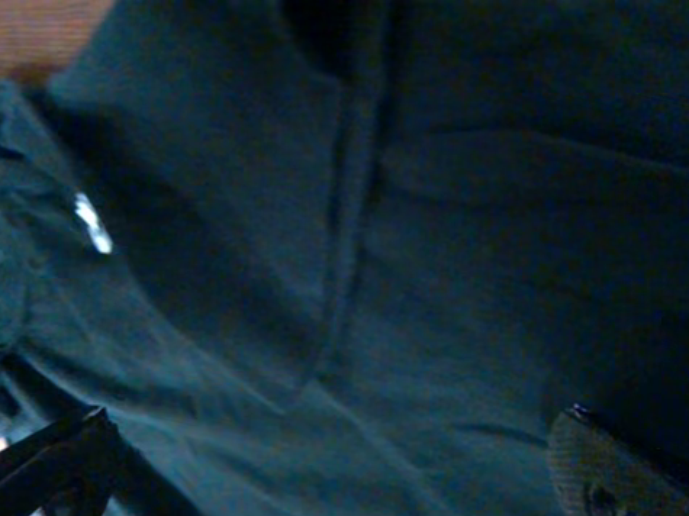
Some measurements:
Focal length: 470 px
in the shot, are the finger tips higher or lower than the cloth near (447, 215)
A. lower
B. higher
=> A. lower
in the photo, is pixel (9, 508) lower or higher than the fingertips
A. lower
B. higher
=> A. lower
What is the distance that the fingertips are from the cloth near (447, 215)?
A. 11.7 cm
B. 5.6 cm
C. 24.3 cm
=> B. 5.6 cm
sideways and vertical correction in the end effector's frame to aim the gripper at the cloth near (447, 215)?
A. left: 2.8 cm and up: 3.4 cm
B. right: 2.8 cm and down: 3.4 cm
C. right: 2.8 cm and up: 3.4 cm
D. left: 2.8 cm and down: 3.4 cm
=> C. right: 2.8 cm and up: 3.4 cm
